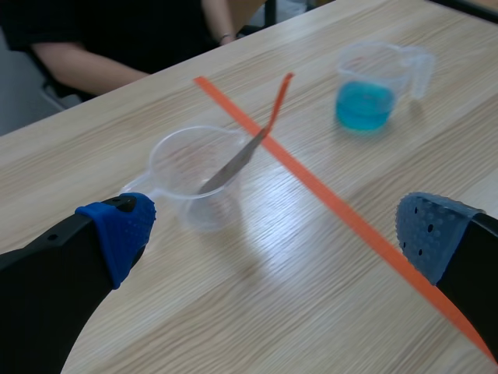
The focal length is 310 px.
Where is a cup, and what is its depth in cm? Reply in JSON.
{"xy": [191, 155], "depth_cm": 34.0}
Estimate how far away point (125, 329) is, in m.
0.285
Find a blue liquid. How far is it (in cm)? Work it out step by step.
Position in the image: (366, 104)
Opposite edges: (336, 105), (394, 105)
Size in pixels = 394 - 336 = 58 px
Actual size ≈ 7.3 cm
Depth = focal length · actual size / size in pixels = 310 · 7.3 / 58 = 39.0 cm
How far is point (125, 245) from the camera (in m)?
0.095
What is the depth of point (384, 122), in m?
0.421
